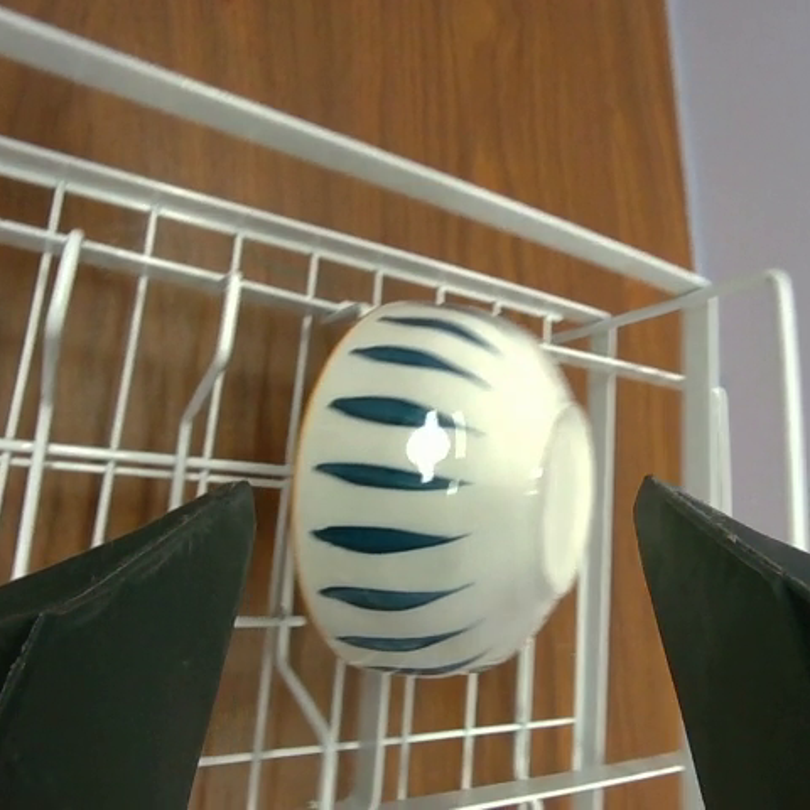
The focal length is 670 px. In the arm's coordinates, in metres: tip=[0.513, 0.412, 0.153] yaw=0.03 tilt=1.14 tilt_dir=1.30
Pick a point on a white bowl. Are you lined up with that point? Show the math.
White bowl: pixel (444, 468)
Spot straight below the gripper: (439, 495)
Offset right in the image ≈ 0.001 m
Offset up in the image ≈ 0.006 m
Image right, in the arm's axes = (cos(yaw), sin(yaw)) = (cos(0.03), sin(0.03)) = (1.000, 0.030)
Image up, in the arm's axes = (-sin(yaw), cos(yaw)) = (-0.030, 1.000)
Move = offset right × image right + offset up × image up = 0.001 × (1.000, 0.030) + 0.006 × (-0.030, 1.000) = (0.001, 0.006) m
Goal = tip + move = (0.513, 0.412) + (0.001, 0.006) = (0.514, 0.418) m
Length of the move = √(0.001² + 0.006²) = 0.006 m
Lined up (within 0.02 m)? 0.006 < 0.02, so yes
